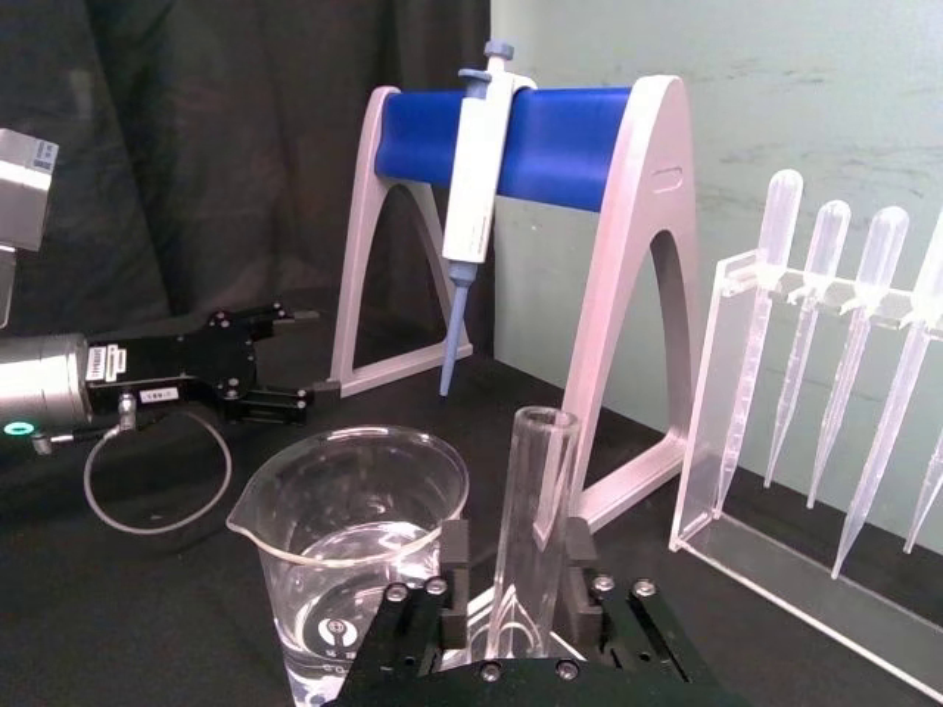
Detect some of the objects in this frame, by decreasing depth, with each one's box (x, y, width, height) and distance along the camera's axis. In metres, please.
white and blue pipette: [439, 41, 96, 355], 0.358 m
clear acrylic rack: [670, 252, 273, 451], 0.315 m
clear glass beaker: [227, 427, 242, 279], 0.283 m
white and blue pipette: [715, 169, 88, 347], 0.274 m
white and blue pipette: [765, 200, 85, 288], 0.269 m
white and blue pipette: [807, 206, 102, 302], 0.245 m

